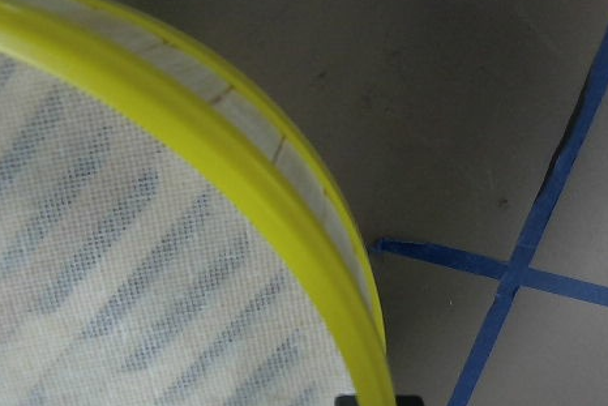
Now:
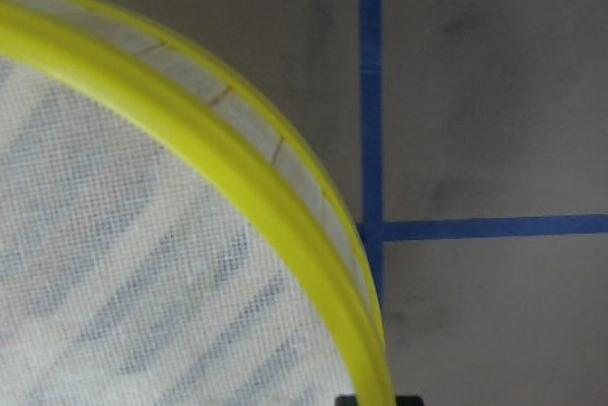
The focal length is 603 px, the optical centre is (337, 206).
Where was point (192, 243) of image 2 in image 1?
moved
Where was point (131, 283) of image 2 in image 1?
moved
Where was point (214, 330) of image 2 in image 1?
moved
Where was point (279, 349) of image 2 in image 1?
moved
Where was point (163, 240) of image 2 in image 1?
moved
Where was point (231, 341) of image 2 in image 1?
moved
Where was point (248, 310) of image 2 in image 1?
moved
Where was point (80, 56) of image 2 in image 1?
moved
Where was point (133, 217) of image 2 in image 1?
moved
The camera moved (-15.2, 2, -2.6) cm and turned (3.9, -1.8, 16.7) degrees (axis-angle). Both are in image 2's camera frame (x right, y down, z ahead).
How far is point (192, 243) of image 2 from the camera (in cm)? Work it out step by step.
Same point in image 1: it moved, so can't triangulate
Depth ~ 14.3 cm
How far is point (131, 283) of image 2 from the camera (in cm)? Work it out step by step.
Same point in image 1: it moved, so can't triangulate
Depth ~ 14.9 cm
